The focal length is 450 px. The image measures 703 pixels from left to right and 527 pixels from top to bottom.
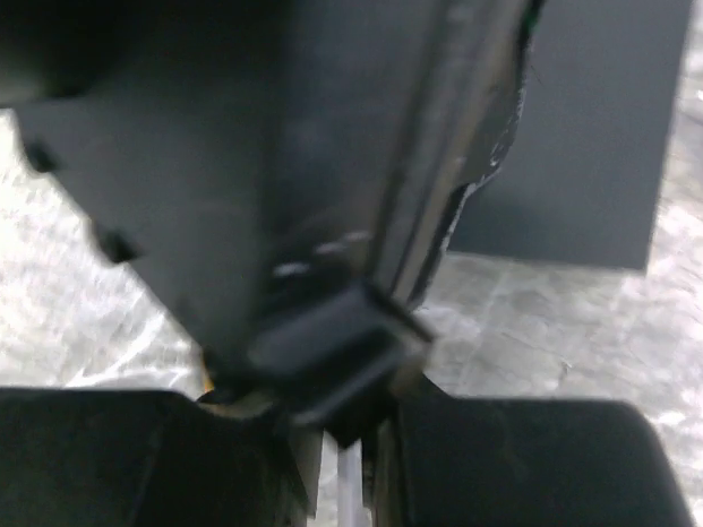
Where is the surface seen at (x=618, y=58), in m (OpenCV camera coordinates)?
(0.087, -0.067, 0.142)

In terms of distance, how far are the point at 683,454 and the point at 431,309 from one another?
0.345 feet

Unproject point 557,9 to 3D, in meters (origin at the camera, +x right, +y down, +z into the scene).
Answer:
(0.067, -0.082, 0.141)

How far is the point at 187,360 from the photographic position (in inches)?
6.65

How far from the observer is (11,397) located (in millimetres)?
35

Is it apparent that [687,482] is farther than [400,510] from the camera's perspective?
Yes

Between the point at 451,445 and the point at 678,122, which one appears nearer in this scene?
the point at 451,445

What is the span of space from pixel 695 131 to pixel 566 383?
95mm

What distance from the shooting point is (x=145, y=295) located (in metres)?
0.167

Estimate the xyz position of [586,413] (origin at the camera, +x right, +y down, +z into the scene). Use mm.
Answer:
(18, 11, 33)

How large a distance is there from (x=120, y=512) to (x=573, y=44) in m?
0.168

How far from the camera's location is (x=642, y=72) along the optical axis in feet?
0.464

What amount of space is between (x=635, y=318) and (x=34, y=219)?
22.1cm

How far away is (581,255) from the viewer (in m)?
0.151

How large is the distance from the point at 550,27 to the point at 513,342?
0.349ft

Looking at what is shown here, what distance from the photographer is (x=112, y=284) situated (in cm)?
16.7

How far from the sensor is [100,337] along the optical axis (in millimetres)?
171

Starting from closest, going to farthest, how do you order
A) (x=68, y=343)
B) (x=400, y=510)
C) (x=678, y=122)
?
(x=400, y=510), (x=678, y=122), (x=68, y=343)

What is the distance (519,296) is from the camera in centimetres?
15.5

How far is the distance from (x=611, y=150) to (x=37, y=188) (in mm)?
204

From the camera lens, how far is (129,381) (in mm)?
172

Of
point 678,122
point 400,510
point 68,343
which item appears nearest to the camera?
point 400,510

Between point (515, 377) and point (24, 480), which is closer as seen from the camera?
point (24, 480)
